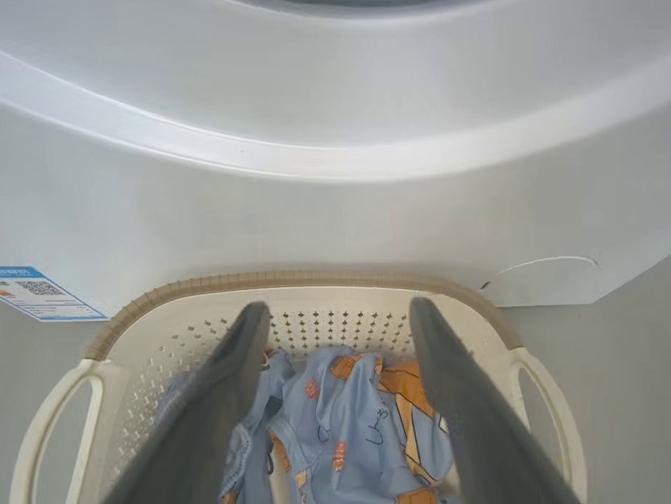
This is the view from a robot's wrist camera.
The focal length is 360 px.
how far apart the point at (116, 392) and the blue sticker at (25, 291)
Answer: 13.2 centimeters.
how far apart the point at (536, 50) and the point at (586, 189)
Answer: 10.1 centimeters.
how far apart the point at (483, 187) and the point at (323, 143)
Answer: 9.6 centimeters.
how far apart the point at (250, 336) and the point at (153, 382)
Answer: 22.2 centimeters.
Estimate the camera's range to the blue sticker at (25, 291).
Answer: 29.1 centimeters.
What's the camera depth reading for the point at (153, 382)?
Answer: 26.7 centimeters.
